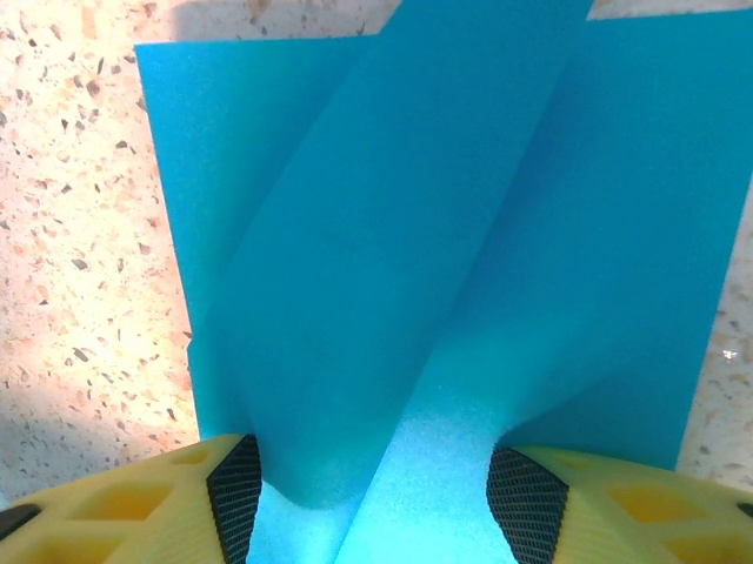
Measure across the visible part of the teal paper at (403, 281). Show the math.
Real size ≈ 9.5 cm
Endpoints: (184, 283), (721, 279)
Size in the image = √((721 − 184)² + (283 − 279)²) = 537 px
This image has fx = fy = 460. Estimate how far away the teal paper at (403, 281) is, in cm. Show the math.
Depth = focal length × real size / size in the image = 460 × 9.5 / 537 = 8.1 cm
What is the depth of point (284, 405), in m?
0.09
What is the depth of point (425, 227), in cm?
7.4
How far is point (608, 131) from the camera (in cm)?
6.3
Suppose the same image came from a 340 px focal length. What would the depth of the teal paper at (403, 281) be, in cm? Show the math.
Depth = focal length × real size / size in the image = 340 × 9.5 / 537 = 6.0 cm
